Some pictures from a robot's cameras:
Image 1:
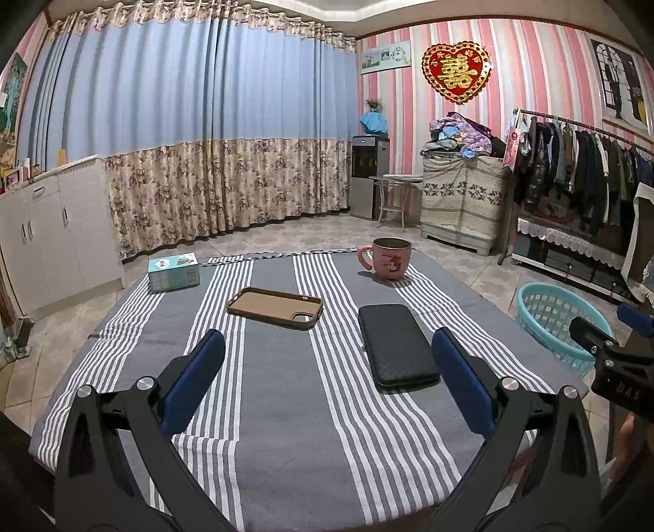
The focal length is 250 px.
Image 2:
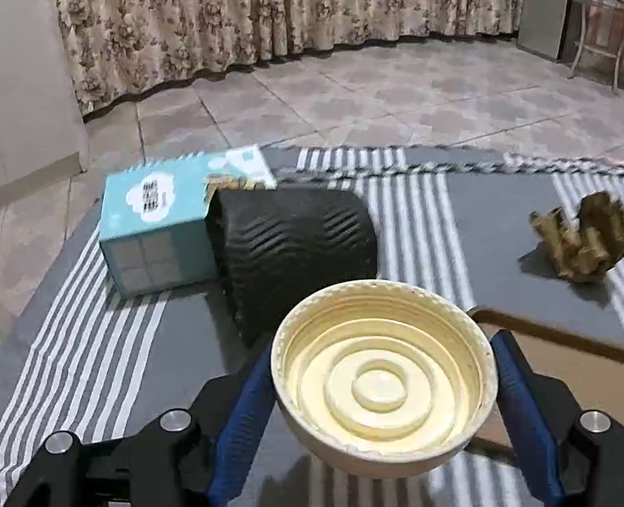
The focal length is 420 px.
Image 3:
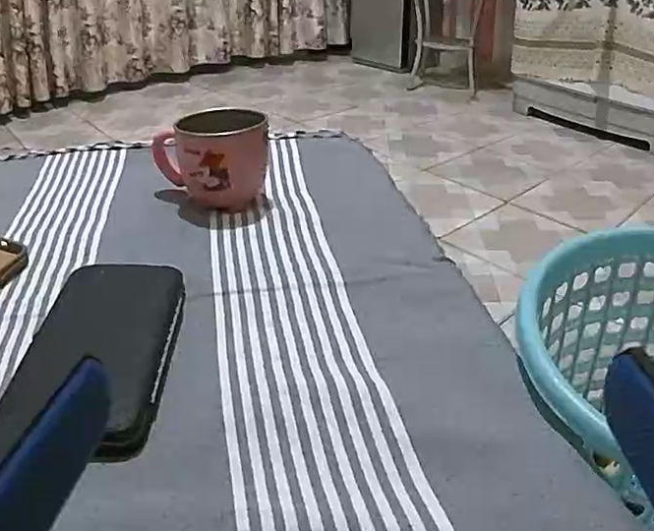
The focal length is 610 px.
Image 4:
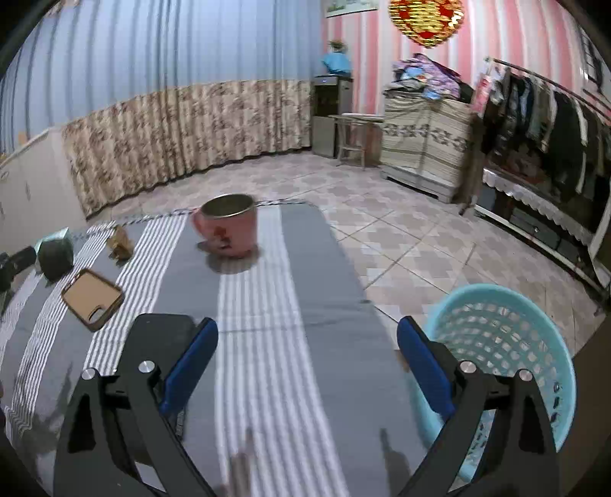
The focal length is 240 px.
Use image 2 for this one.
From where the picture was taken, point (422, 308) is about 11.8 cm away.
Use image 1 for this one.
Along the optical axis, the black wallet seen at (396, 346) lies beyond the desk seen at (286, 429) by 9.5 cm.
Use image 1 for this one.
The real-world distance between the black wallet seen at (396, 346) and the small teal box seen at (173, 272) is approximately 41.5 cm.
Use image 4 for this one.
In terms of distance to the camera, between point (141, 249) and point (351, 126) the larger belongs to point (351, 126).
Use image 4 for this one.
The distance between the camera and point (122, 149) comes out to 151.1 cm.
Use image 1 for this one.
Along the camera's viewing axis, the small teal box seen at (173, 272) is 42.7 cm out.
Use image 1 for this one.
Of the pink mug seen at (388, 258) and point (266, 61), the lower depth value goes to the pink mug seen at (388, 258).
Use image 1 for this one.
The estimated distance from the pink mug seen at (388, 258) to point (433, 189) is 201.3 cm.
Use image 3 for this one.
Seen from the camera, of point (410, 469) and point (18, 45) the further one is point (18, 45).
